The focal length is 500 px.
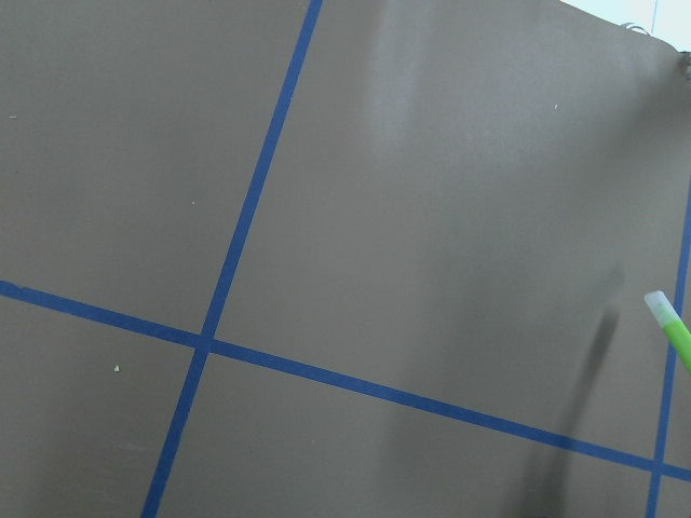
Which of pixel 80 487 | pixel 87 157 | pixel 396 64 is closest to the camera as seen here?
pixel 80 487

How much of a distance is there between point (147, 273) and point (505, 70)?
1.177ft

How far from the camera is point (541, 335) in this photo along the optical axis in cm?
43.1

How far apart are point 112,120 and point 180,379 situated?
0.203 metres

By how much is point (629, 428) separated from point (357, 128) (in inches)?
13.82

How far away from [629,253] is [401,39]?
11.22 inches

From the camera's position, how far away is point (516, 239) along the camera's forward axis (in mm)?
439

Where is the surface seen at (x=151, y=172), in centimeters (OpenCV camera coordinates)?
(-14.8, -6.8, 38.3)

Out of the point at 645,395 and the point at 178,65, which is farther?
the point at 645,395

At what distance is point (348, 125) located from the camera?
1.383ft

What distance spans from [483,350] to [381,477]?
131 mm

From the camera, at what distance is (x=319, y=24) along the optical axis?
1.407 ft

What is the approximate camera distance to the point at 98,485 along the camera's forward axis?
0.346 meters

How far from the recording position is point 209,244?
1.262 feet

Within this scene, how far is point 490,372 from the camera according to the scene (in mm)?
417

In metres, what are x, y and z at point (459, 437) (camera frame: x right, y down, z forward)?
(0.092, 0.142, 0.404)

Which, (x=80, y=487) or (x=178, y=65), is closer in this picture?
(x=80, y=487)

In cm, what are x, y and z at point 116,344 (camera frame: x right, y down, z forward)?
(-16.5, 6.0, 36.1)

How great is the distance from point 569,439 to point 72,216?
434mm

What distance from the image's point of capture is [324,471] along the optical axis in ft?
1.243

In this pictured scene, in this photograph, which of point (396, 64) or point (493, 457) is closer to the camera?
point (493, 457)

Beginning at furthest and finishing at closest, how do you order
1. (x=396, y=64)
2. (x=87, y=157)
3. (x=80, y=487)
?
(x=396, y=64), (x=87, y=157), (x=80, y=487)

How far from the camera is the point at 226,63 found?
0.407 metres
